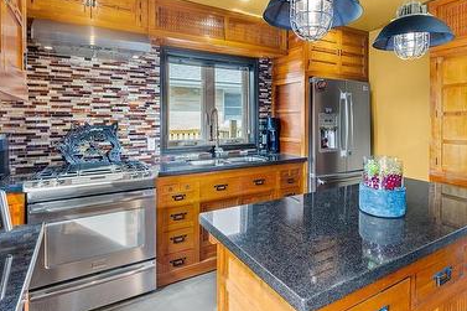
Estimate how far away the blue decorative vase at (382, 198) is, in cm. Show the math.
Edges: (358, 200), (406, 200)
Actual size ≈ 21.8 cm
Apparent size = 406 − 358 = 48 px
Focal length ≈ 300 px
Distance from the camera = focal length × actual size / apparent size = 300 × 21.8 / 48 = 136.2 cm
